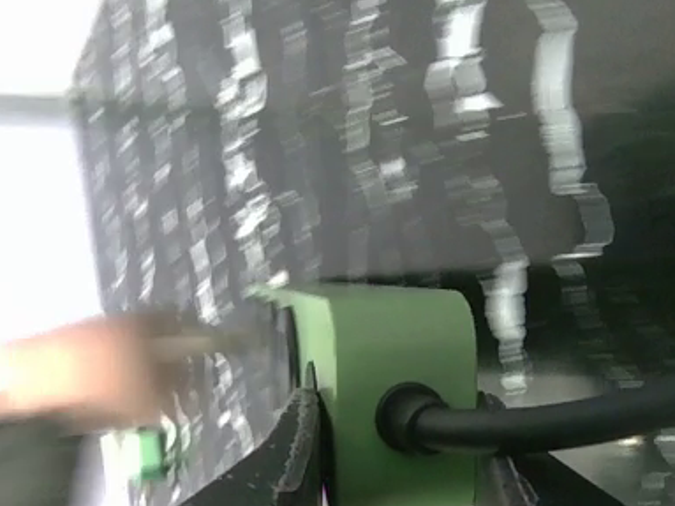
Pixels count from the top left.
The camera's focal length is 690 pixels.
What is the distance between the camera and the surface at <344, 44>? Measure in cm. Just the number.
32.1
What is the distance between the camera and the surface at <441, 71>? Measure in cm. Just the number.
26.1
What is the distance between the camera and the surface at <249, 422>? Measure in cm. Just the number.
46.2
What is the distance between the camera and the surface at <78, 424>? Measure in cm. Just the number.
16.4
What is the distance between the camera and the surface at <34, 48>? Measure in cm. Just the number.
81.5
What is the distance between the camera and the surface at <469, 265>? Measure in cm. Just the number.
25.3
